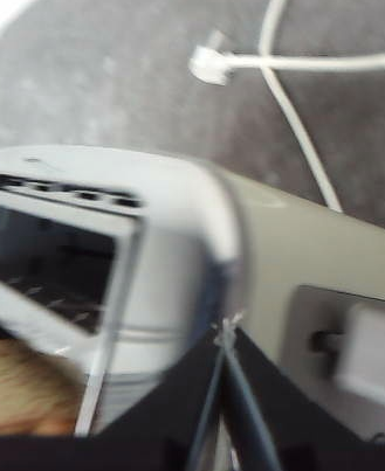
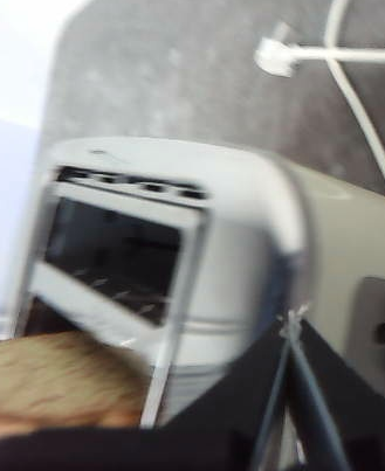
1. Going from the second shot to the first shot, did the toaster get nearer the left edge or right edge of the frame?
left edge
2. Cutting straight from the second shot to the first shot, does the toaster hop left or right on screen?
left
